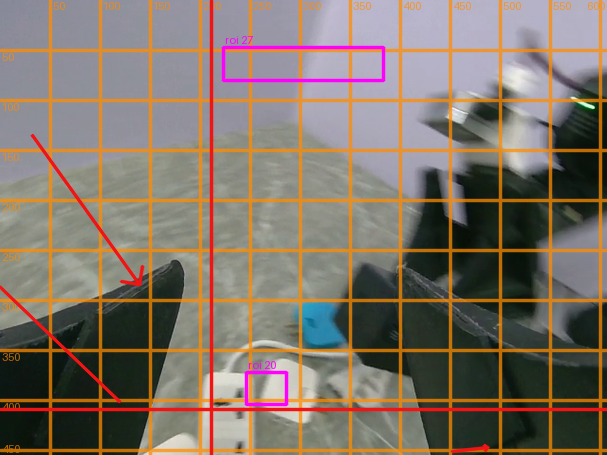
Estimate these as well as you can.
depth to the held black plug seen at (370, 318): 272 millimetres.
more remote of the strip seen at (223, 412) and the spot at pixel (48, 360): The strip seen at (223, 412).
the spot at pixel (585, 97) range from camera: 257 millimetres.
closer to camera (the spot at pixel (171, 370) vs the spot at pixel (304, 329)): The spot at pixel (171, 370).
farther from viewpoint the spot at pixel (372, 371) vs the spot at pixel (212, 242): The spot at pixel (212, 242).
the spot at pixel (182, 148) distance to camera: 724 millimetres.
